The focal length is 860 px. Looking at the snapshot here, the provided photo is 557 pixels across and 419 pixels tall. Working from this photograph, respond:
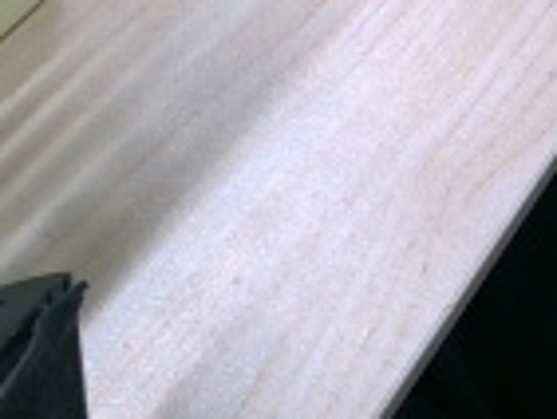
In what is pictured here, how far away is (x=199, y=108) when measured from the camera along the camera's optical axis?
14.5 centimetres

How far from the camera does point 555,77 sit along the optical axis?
0.486 feet

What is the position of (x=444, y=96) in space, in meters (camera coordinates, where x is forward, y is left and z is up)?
(0.146, -0.029, 0.019)

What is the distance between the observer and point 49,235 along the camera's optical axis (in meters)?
0.133

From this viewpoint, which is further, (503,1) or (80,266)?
(503,1)

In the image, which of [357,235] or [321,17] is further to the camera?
[321,17]

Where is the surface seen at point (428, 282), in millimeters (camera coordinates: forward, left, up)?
(129, -23, -11)

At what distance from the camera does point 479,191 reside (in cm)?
13.7

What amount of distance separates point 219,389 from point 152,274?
0.068 ft

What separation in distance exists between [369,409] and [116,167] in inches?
2.18

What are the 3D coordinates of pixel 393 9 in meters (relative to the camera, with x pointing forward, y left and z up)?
(0.156, -0.021, 0.036)

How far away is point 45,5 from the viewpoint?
0.156m

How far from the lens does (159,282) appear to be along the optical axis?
0.129 m

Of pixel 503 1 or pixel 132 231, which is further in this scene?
pixel 503 1

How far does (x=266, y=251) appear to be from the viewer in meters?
0.132

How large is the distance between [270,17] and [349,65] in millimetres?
17

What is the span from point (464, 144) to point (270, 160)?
0.032 meters

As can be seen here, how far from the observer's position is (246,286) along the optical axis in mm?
129

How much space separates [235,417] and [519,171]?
6.1cm

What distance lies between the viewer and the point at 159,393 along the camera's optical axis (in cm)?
12.0

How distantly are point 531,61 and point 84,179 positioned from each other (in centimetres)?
7.9
